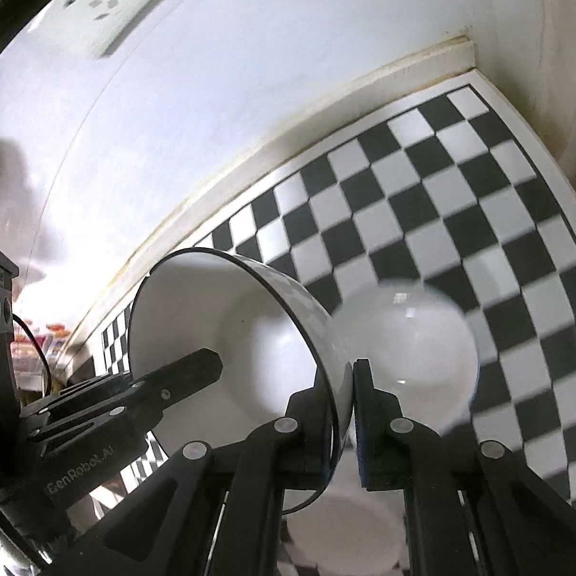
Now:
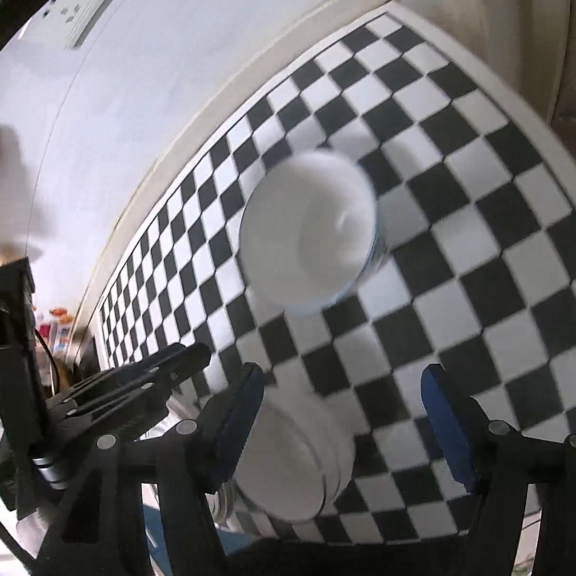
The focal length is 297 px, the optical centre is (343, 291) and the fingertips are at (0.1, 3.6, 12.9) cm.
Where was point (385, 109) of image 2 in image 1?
[468, 219]
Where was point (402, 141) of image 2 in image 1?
[482, 260]
